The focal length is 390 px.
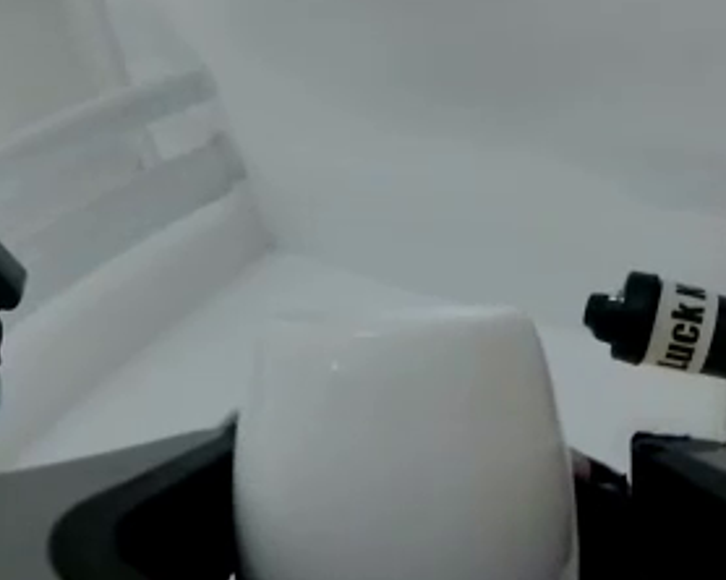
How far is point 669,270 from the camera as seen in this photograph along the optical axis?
46.6 cm

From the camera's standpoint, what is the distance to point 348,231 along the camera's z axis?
2.934 ft

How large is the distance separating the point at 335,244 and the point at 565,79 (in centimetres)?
65.1

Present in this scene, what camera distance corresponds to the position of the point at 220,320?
0.989 m

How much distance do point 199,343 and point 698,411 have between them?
1.023 m

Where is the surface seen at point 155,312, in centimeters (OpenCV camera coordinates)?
(-54.1, 6.4, 100.1)

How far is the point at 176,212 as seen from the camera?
3.093ft

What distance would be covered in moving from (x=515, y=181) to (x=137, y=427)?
0.876 metres

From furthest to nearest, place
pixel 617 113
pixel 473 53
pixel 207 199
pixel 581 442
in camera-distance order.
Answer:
pixel 207 199 > pixel 581 442 > pixel 473 53 > pixel 617 113

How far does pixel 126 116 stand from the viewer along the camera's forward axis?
77.5 cm

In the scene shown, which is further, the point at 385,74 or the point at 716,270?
the point at 385,74

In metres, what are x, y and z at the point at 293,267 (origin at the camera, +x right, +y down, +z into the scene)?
(-0.188, -0.058, 1.072)

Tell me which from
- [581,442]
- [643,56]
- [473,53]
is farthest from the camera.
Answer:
[581,442]

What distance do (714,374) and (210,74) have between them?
109.7 centimetres

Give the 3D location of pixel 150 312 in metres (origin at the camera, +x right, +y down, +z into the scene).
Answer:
(-0.550, 0.064, 0.991)

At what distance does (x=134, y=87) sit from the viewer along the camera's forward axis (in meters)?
0.779

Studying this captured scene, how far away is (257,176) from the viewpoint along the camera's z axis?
99.6 cm

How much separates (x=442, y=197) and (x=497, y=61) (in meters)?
0.257

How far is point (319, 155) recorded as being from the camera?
795 mm

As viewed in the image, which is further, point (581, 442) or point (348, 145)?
point (348, 145)

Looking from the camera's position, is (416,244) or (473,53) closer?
(473,53)

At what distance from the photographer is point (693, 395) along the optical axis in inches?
19.26
